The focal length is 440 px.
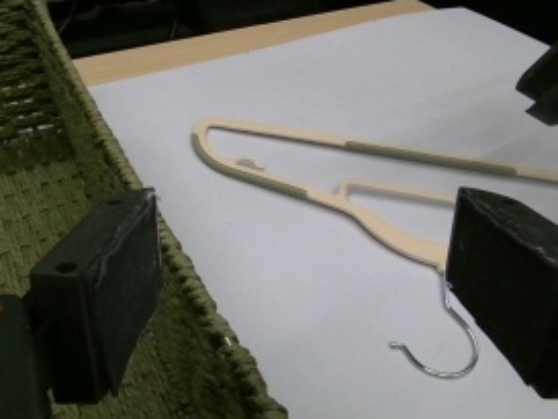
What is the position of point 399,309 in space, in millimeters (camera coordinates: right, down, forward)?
(76, 63, 279)

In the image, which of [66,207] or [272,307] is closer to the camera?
[272,307]

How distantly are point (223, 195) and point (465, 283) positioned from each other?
25.6 cm

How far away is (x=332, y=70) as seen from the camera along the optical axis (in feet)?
1.65

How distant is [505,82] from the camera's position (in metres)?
0.52

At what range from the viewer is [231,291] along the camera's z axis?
277 millimetres

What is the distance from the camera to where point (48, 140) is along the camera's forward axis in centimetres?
36.3

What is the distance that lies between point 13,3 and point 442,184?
0.35 m

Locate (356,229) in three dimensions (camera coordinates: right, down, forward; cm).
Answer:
(5.7, 1.5, 32.5)

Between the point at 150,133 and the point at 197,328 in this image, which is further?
the point at 150,133

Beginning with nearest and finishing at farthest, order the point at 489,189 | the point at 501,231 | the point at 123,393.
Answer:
the point at 501,231 < the point at 123,393 < the point at 489,189

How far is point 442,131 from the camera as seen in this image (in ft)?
1.42

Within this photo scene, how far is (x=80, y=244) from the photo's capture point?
7.9 centimetres

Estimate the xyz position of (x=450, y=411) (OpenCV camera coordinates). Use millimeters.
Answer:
(92, 108, 234)

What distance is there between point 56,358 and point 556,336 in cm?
8.5

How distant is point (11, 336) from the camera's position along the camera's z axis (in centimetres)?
6.4

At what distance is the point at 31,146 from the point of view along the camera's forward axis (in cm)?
35.6

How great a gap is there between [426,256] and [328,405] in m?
0.13

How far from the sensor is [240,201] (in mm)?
336

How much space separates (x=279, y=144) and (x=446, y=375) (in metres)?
0.23

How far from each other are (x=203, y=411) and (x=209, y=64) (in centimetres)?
39.4

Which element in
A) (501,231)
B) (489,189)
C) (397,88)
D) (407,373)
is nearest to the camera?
(501,231)

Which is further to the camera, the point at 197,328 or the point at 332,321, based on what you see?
the point at 332,321
